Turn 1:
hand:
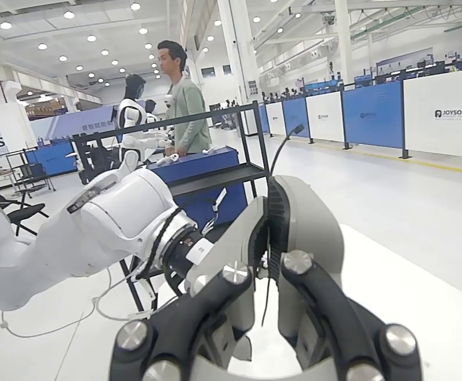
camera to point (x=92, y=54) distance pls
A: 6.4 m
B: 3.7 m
A
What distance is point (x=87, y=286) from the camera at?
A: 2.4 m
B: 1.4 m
A
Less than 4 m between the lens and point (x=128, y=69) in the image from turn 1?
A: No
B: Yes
A
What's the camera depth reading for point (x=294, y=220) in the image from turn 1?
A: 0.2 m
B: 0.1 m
B
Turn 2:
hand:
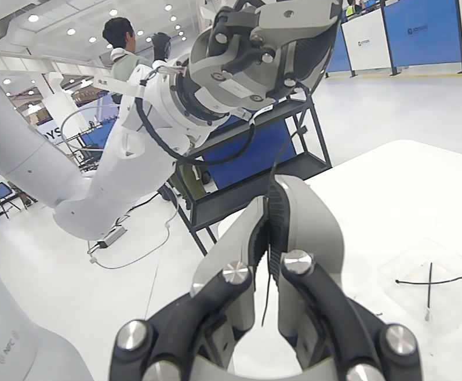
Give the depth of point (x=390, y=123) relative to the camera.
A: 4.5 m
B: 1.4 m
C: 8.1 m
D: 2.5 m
D
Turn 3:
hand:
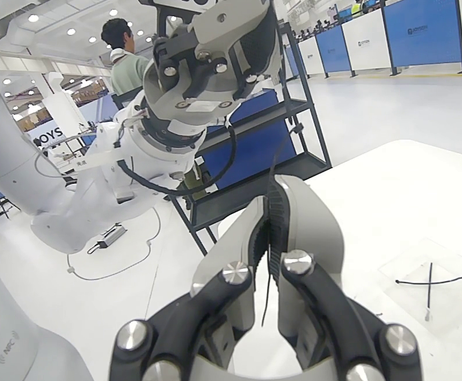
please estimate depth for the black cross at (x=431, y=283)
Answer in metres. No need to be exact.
0.3 m
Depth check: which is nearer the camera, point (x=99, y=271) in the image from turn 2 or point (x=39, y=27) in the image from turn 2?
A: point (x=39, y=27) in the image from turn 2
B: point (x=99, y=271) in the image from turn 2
B
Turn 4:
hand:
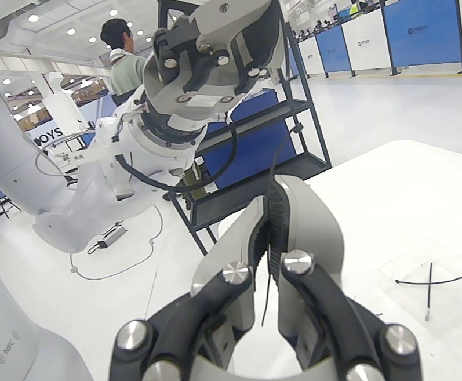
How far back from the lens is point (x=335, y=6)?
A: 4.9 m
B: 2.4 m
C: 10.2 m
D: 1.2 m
A
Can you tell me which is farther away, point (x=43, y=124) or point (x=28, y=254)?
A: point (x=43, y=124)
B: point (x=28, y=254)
A
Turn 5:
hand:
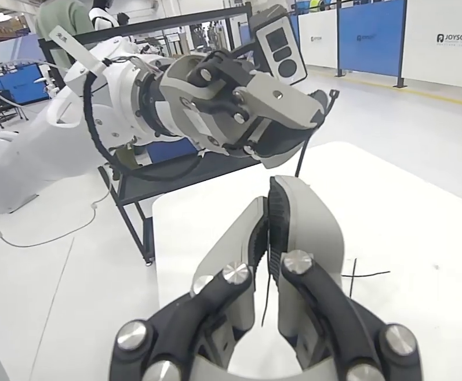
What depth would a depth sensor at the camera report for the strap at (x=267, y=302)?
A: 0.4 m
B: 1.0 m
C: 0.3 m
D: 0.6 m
A
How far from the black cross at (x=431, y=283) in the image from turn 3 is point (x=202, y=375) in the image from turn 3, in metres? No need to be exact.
0.4 m
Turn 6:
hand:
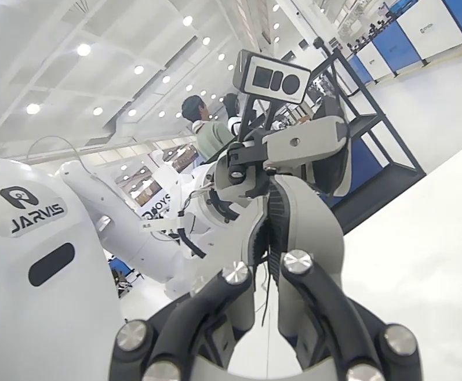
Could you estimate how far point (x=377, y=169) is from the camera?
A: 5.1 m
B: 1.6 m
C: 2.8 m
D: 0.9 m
B
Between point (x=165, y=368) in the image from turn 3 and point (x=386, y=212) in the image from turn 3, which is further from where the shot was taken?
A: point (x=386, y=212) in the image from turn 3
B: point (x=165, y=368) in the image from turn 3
A
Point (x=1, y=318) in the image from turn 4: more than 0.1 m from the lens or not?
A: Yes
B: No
A
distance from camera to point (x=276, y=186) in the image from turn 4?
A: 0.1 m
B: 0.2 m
A
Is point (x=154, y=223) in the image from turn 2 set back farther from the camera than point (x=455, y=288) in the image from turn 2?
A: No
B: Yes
B
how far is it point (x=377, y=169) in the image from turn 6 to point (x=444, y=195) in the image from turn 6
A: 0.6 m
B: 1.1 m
B
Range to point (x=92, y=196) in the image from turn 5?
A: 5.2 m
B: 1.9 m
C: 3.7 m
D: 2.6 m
D
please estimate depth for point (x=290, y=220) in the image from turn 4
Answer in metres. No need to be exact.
0.1 m
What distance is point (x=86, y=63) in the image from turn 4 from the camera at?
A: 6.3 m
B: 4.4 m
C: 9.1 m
A
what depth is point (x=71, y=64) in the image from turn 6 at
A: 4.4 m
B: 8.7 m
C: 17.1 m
A
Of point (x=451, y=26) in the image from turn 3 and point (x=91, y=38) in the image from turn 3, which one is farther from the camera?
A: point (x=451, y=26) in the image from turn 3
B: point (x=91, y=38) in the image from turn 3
B
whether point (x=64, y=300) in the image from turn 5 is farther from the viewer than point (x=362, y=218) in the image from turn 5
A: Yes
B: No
A
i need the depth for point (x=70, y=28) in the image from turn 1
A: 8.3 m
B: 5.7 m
B
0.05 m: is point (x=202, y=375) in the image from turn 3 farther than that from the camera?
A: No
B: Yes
B
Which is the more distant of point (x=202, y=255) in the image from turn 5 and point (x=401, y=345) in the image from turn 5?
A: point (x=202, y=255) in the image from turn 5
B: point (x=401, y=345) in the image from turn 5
A
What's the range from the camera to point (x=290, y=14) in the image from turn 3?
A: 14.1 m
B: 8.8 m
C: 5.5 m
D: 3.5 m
C
